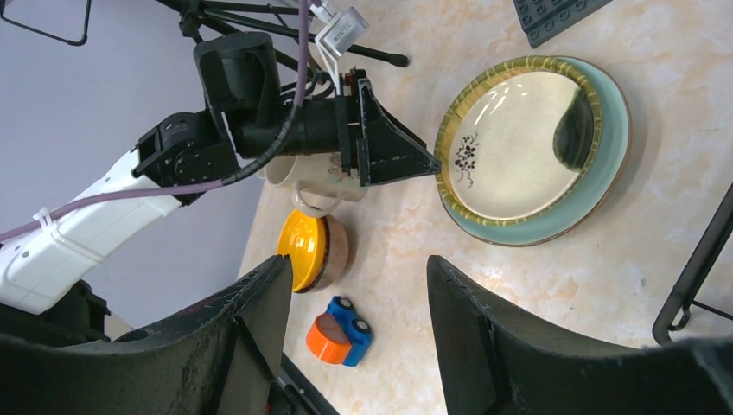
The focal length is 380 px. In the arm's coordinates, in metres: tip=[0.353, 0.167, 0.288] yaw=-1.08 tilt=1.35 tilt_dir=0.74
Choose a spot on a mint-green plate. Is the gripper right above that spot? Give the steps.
Mint-green plate: pixel (538, 231)
Spot straight below the gripper: (587, 312)
Error right in the picture ≈ -0.022 m
Error up in the picture ≈ 0.074 m
Picture right, in the arm's axes = (cos(yaw), sin(yaw)) = (cos(-1.08), sin(-1.08)) = (0.471, -0.882)
Picture up, in the arm's axes = (-sin(yaw), cos(yaw)) = (0.882, 0.471)
Move = error right × picture right + error up × picture up = -0.022 × (0.471, -0.882) + 0.074 × (0.882, 0.471) = (0.055, 0.054) m
New position = tip + move = (0.353, 0.167) + (0.055, 0.054) = (0.408, 0.221) m
Length of the move = √(0.055² + 0.054²) = 0.077 m
Lined up (within 0.02 m)? 0.077 ≥ 0.02, so no
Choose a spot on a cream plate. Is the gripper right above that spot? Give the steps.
Cream plate: pixel (520, 146)
Spot straight below the gripper: (587, 312)
Error right in the picture ≈ -0.022 m
Error up in the picture ≈ 0.161 m
Picture right, in the arm's axes = (cos(yaw), sin(yaw)) = (cos(-1.08), sin(-1.08)) = (0.471, -0.882)
Picture up, in the arm's axes = (-sin(yaw), cos(yaw)) = (0.882, 0.471)
Move = error right × picture right + error up × picture up = -0.022 × (0.471, -0.882) + 0.161 × (0.882, 0.471) = (0.132, 0.095) m
New position = tip + move = (0.353, 0.167) + (0.132, 0.095) = (0.485, 0.262) m
Length of the move = √(0.132² + 0.095²) = 0.163 m
Lined up (within 0.02 m)? 0.163 ≥ 0.02, so no
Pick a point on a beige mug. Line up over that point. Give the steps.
Beige mug: pixel (303, 173)
Spot straight below the gripper: (587, 312)
Error right in the picture ≈ -0.271 m
Error up in the picture ≈ 0.189 m
Picture right, in the arm's axes = (cos(yaw), sin(yaw)) = (cos(-1.08), sin(-1.08)) = (0.471, -0.882)
Picture up, in the arm's axes = (-sin(yaw), cos(yaw)) = (0.882, 0.471)
Move = error right × picture right + error up × picture up = -0.271 × (0.471, -0.882) + 0.189 × (0.882, 0.471) = (0.039, 0.328) m
New position = tip + move = (0.353, 0.167) + (0.039, 0.328) = (0.392, 0.495) m
Length of the move = √(0.039² + 0.328²) = 0.330 m
Already lined up (within 0.02 m)? 0.330 ≥ 0.02, so no
